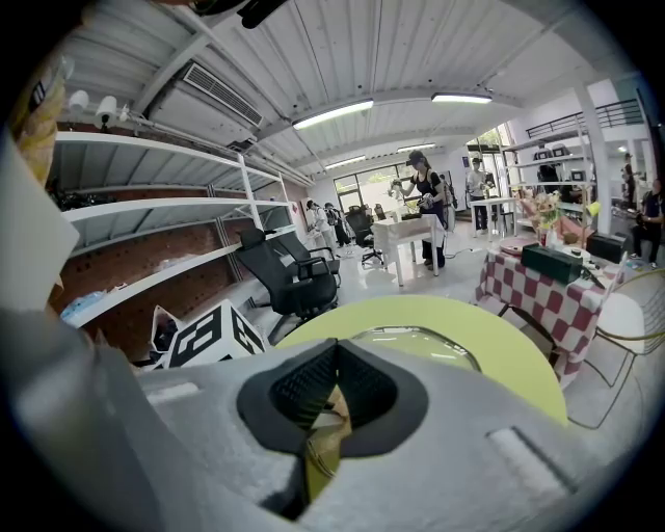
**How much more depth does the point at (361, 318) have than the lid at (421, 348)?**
Something like 0.15 m.

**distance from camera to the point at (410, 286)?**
Maybe 1.85 m.

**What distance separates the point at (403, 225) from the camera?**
Looks like 1.68 m.

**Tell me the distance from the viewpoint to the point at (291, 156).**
That's 3.57 m.

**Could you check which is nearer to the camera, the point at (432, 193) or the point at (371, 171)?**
The point at (432, 193), I think.

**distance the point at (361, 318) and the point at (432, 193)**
Somewhere around 1.93 m.

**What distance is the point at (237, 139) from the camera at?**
Roughly 1.77 m from the viewpoint.

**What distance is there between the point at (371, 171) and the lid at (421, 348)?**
5.20 m or so.

